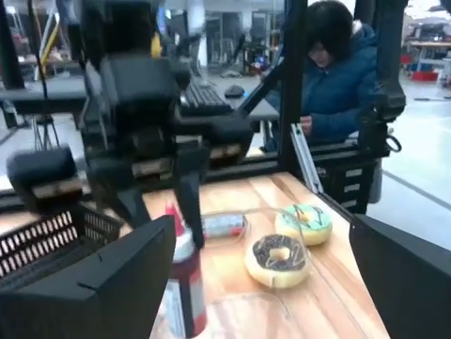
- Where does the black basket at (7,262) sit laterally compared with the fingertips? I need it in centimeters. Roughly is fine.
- Should be 30 cm to the left.
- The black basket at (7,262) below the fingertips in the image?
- Yes.
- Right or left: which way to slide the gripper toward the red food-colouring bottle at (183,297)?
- Confirmed: left.
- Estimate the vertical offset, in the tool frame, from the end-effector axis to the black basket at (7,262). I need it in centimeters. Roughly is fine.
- The gripper should go 18 cm down.
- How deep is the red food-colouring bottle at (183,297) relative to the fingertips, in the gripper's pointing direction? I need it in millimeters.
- About 87 mm.
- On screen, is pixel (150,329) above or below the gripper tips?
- In the image, pixel (150,329) is below the gripper tips.
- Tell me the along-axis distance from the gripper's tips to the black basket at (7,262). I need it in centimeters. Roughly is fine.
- Still 22 cm.
